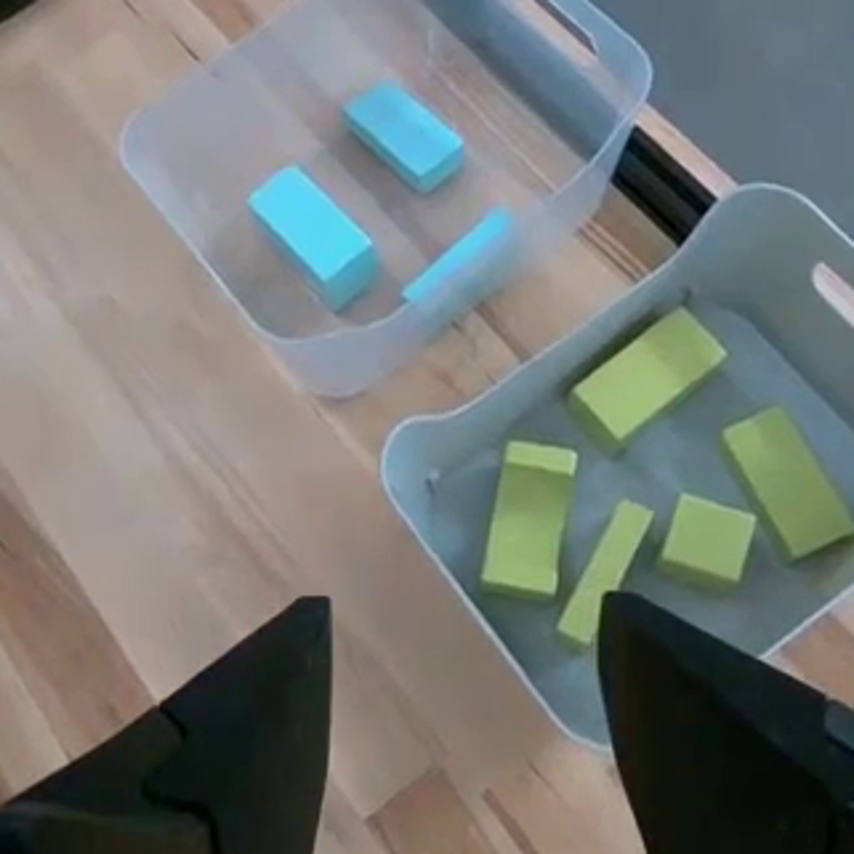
Is the light blue block at pixel 411,137 less than 16 centimetres away from the gripper tips or not? (yes/no)
Answer:
No
how much left or right till im lined up with the lime green block at pixel 663,363
Report lengths in centimetres. A rough figure will do. Don't use digits.
Answer:
Ten centimetres to the right
How far should the end effector advance along its axis to be level with the lime green block at pixel 663,363? Report lengths in centimetres. A rough figure will do. Don't use digits.
Answer:
Twenty-six centimetres
